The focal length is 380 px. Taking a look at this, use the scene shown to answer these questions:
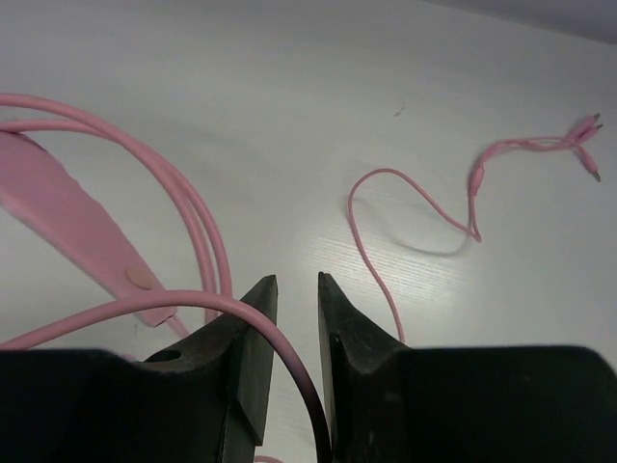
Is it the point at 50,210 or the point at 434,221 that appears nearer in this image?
the point at 50,210

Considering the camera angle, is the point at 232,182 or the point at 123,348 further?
the point at 232,182

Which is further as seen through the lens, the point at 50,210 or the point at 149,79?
the point at 149,79

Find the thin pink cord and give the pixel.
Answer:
[193, 301]

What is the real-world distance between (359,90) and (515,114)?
0.201 meters

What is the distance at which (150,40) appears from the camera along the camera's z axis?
47.9cm

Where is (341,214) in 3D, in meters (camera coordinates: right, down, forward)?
(0.035, -0.022, 0.426)

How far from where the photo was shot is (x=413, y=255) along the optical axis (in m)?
0.417

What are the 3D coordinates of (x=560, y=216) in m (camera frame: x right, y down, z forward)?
(0.293, -0.021, 0.441)

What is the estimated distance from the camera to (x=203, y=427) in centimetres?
6.0

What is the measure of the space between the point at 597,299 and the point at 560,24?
14.88 inches

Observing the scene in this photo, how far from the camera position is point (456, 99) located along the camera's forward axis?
48.0 cm

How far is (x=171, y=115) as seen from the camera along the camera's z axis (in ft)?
1.475

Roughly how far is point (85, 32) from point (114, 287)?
0.488 meters

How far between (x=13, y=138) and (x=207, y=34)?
39.4 cm

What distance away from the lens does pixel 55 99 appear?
0.446 metres

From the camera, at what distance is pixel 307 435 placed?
0.359m

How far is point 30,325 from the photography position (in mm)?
372
